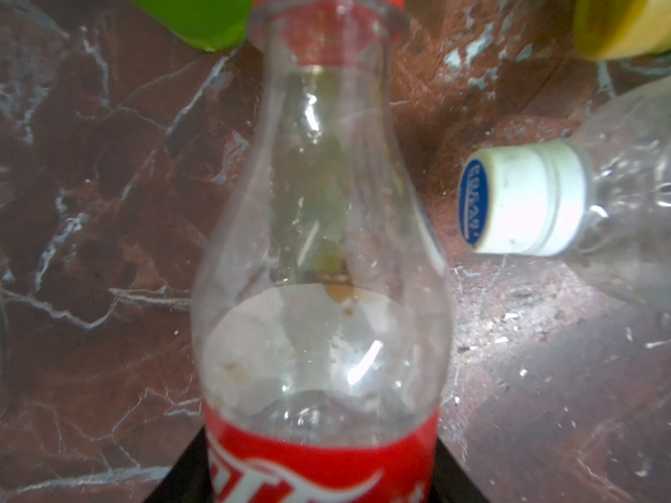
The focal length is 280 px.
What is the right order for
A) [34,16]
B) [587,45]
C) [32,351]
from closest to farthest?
[587,45] < [34,16] < [32,351]

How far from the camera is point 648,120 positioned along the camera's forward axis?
2.90 inches

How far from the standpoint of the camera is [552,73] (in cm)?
11.2

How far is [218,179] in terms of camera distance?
5.06 inches

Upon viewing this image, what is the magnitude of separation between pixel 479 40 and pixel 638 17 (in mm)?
45

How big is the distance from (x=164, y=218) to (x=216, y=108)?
0.183ft

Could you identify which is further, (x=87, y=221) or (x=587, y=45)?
(x=87, y=221)

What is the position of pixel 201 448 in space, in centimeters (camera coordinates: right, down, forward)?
(-3.3, 4.4, 6.6)

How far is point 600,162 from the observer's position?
0.245 ft

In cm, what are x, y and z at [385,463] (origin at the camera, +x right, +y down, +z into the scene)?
(0.9, 3.6, 5.2)

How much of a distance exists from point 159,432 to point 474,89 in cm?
22.6

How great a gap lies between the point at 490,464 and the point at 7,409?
282 mm

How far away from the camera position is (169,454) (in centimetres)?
15.8

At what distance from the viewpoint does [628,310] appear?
0.124m

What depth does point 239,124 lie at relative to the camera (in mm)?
124

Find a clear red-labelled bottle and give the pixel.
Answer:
(321, 260)

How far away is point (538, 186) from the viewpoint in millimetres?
77

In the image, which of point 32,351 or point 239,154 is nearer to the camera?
point 239,154
